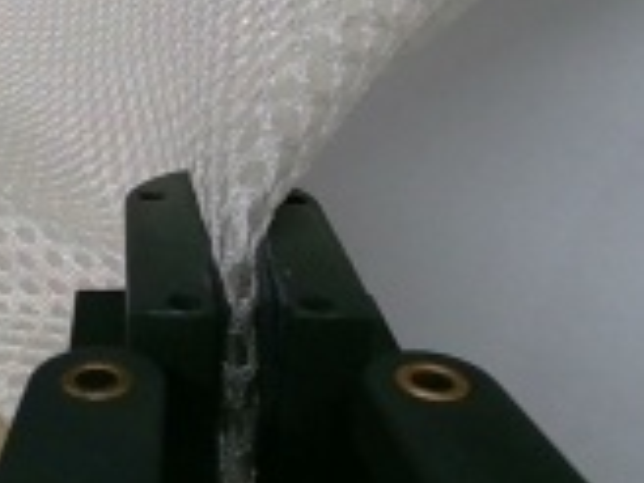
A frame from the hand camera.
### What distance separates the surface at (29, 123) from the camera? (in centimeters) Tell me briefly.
Roughly 16.7cm from the viewpoint.

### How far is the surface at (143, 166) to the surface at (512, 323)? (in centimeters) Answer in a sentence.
I get 7.6cm.

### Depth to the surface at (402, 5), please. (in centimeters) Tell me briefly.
Approximately 11.4cm.

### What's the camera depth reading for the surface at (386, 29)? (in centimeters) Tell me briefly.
Maybe 11.1cm.

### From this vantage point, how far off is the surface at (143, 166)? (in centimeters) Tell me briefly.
Approximately 15.1cm.

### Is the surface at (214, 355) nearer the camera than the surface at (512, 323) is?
Yes.

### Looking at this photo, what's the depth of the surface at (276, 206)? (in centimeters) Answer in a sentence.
I'd say 9.8cm.

